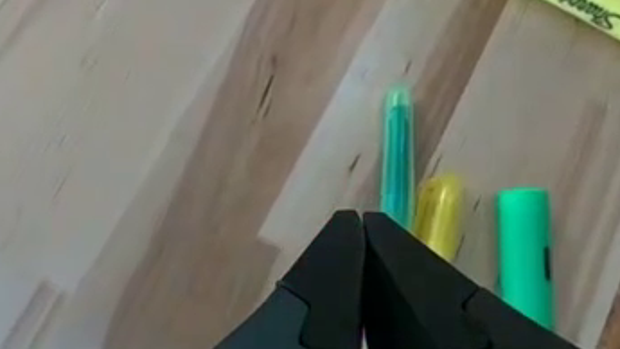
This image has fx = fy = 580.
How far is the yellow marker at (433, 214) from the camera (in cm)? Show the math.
True size ≈ 1.7 cm
Opposite edges: (416, 212), (463, 219)
Apparent size = √((463 - 416)² + (219 - 212)²) = 48 px
Depth = focal length · true size / apparent size = 580 · 1.7 / 48 = 20.5 cm
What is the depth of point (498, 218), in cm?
22.1
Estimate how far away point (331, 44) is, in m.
0.225
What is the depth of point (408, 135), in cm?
21.8
